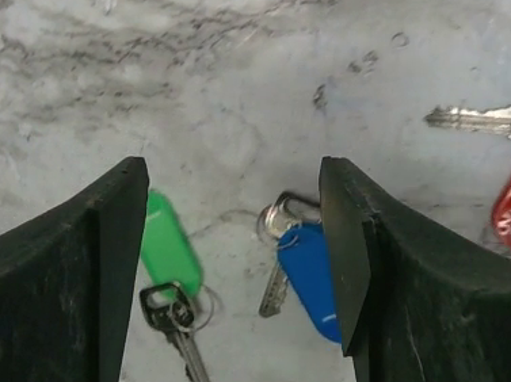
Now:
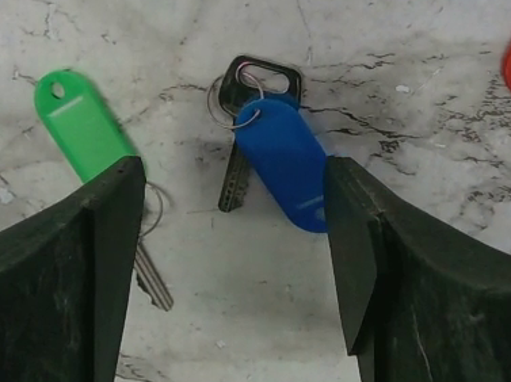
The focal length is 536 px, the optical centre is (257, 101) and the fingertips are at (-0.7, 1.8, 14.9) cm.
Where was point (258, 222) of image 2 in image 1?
[290, 330]
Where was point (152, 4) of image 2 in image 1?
[222, 146]
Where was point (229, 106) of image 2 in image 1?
[273, 230]
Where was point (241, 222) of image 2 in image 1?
[277, 329]
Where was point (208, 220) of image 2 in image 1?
[249, 323]
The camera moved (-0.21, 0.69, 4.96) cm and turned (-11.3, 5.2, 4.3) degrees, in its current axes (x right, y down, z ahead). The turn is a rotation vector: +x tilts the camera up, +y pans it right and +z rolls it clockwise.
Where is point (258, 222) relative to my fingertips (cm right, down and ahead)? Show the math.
In image 1: (290, 330)
Lens distortion: small, but the parallax is too slight for a reliable depth
Estimated depth ~ 17.5 cm
Right of the camera = (x - centre x) * depth / focal length = (258 - 257) * 17.5 / 536 = 0.0 cm
Down from the camera = (y - centre y) * depth / focal length = (222 - 101) * 17.5 / 536 = 4.0 cm
Offset = (right, down, depth) - fingertips = (0.0, 4.0, 17.5) - (-0.7, 1.8, 14.9) = (0.7, 2.2, 2.6) cm
Would closing now pinch that exact spot? no
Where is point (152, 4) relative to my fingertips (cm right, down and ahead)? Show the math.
In image 1: (222, 146)
Lens distortion: small
With the camera's turn undone = (222, 146) rotated by (11.3, -5.2, -4.3) degrees = (172, 44)
Shift in y = 44 - 4 = 40 px
Pixels from centre = 44 - 101 = -57 px
Depth = (focal length * move down - pixels from centre * move ahead) / shift = (536 * 0.69 - (-57) * 4.96) / 40 = (369.84 - (-282.72)) / 40 = 652.56 / 40 = 16.3 cm
Right of the camera = (x - centre x) * depth / focal length = (152 - 257) * 16.3 / 536 = -3.2 cm
Down from the camera = (y - centre y) * depth / focal length = (4 - 101) * 16.3 / 536 = -2.9 cm
Offset = (right, down, depth) - fingertips = (-3.2, -2.9, 16.3) - (-0.7, 1.8, 14.9) = (-2.5, -4.7, 1.4) cm
Would closing now pinch that exact spot? no
